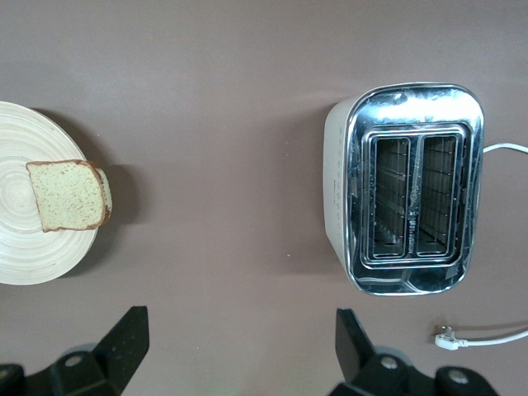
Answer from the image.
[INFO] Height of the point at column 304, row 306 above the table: 0 cm.
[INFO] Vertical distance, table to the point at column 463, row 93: 18 cm.
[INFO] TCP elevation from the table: 39 cm.
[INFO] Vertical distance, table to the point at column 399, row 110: 18 cm.
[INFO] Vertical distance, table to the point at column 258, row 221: 0 cm.
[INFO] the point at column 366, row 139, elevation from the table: 18 cm.
